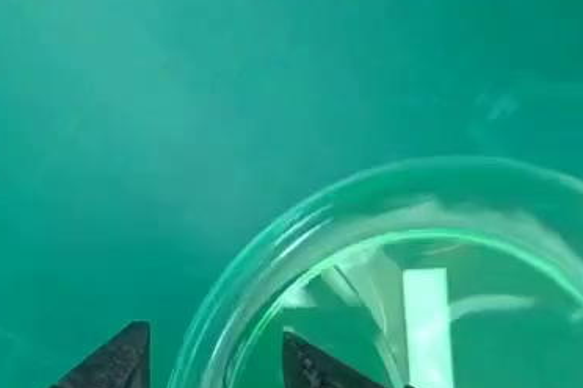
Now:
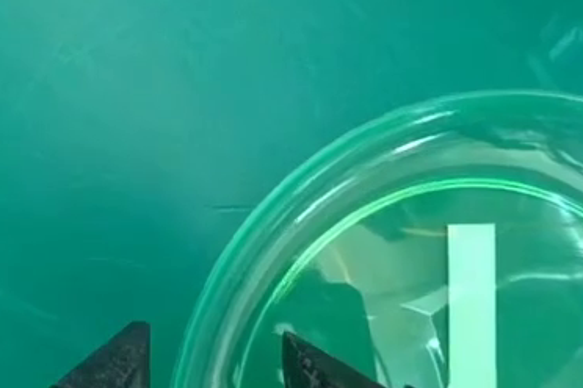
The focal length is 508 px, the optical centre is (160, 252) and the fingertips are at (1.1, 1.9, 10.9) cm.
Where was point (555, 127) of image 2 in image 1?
[494, 187]
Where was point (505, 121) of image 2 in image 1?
[451, 182]
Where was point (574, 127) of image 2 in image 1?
[511, 187]
